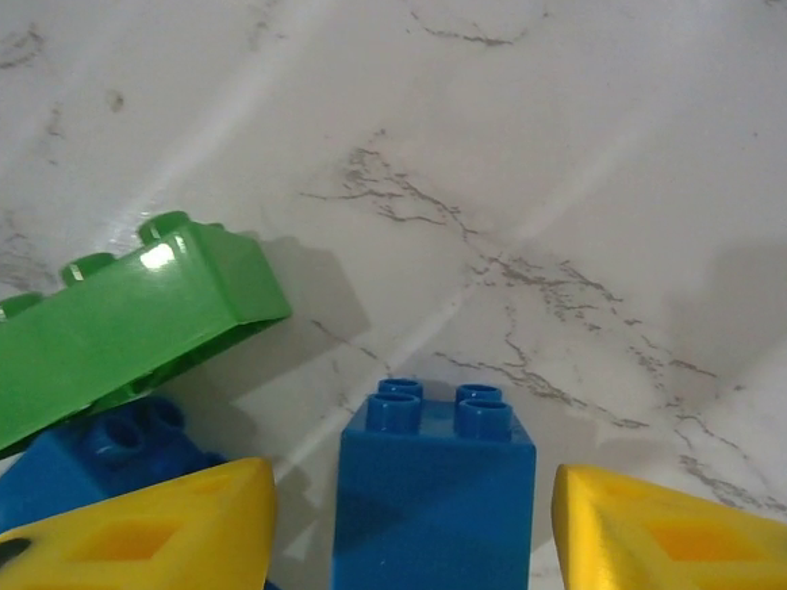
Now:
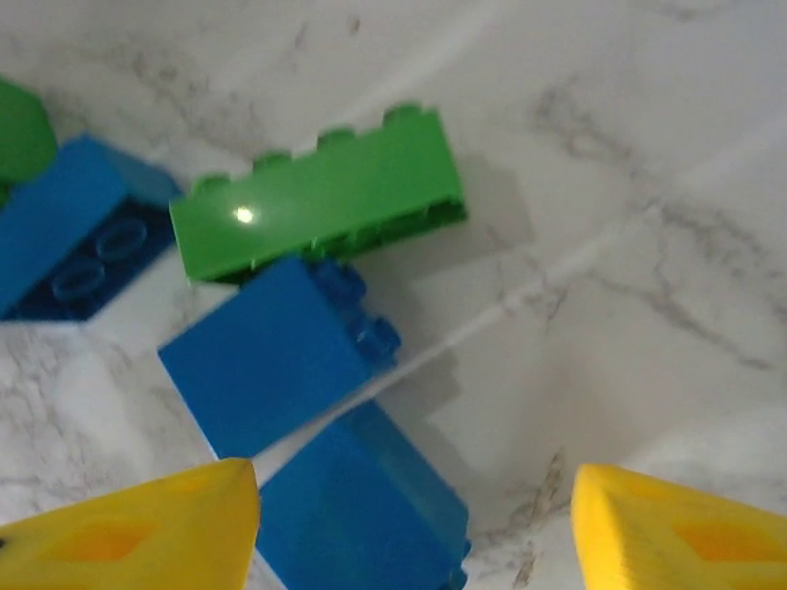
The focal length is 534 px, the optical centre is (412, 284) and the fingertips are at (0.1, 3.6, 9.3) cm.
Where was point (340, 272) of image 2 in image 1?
[132, 420]
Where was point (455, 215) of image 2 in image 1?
[267, 322]
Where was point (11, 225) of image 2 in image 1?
out of view
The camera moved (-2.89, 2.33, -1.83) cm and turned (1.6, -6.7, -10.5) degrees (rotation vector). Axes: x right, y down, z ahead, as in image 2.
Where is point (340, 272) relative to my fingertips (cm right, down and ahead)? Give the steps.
Same point in image 1: (132, 420)
Lens distortion: small
Corrected for the turn = (132, 420) rotated by (-1.6, 6.7, 10.5) degrees = (186, 383)
Parallax in x = 186 - 340 = -154 px
Pixels from centre = 186 - 412 = -226 px
Depth = (focal length × move right - pixels from centre × move ahead) / parallax = (534 × (-2.89) - (-226) × (-1.83)) / (-154) = (-1543.26 - 413.58) / (-154) = -1956.84 / (-154) = 12.7 cm
Right of the camera = (x - centre x) × depth / focal length = (340 - 412) × 12.7 / 534 = -1.7 cm
Down from the camera = (y - centre y) × depth / focal length = (272 - 284) × 12.7 / 534 = -0.3 cm
Offset = (right, down, depth) - fingertips = (-1.7, -0.3, 12.7) - (0.1, 3.6, 9.3) = (-1.8, -3.9, 3.4) cm
Between the fingers? no
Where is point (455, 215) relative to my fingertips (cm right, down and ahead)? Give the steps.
Same point in image 1: (267, 322)
Lens distortion: small
Corrected for the turn = (267, 322) rotated by (-1.6, 6.7, 10.5) degrees = (326, 315)
Parallax in x = 326 - 455 = -129 px
Pixels from centre = 326 - 412 = -86 px
Depth = (focal length × move right - pixels from centre × move ahead) / parallax = (534 × (-2.89) - (-86) × (-1.83)) / (-129) = (-1543.26 - 157.38) / (-129) = -1700.64 / (-129) = 13.2 cm
Right of the camera = (x - centre x) × depth / focal length = (455 - 412) × 13.2 / 534 = 1.1 cm
Down from the camera = (y - centre y) × depth / focal length = (215 - 284) × 13.2 / 534 = -1.7 cm
Offset = (right, down, depth) - fingertips = (1.1, -1.7, 13.2) - (0.1, 3.6, 9.3) = (1.0, -5.3, 3.9) cm
Between the fingers? no
